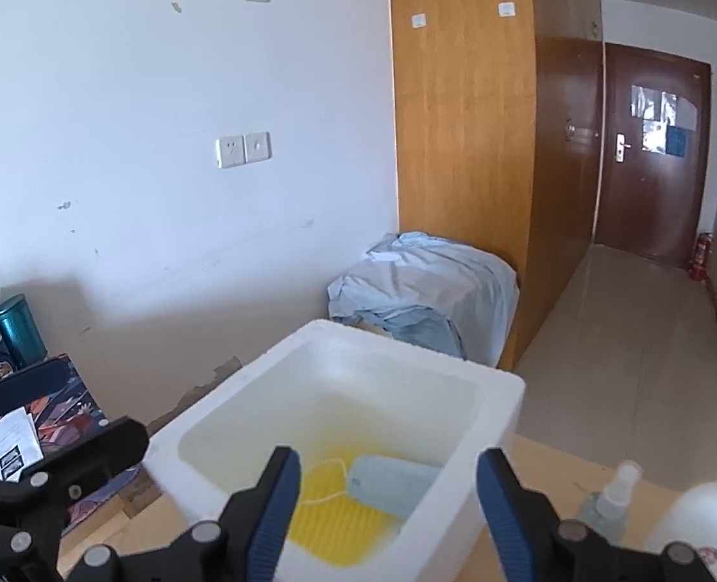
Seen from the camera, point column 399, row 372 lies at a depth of 26.9 centimeters.
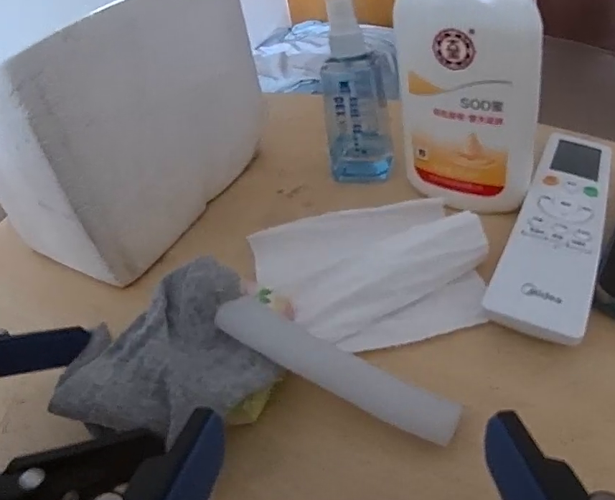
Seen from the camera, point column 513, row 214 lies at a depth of 24.6 centimeters.
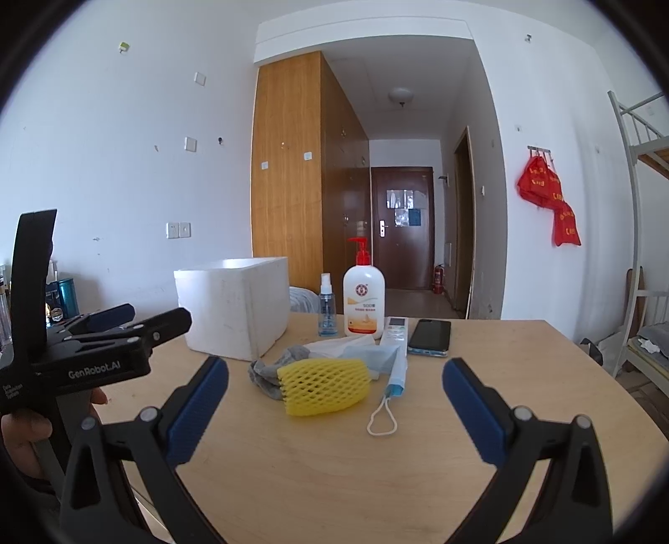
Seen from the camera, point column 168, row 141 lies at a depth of 102.7 centimeters.
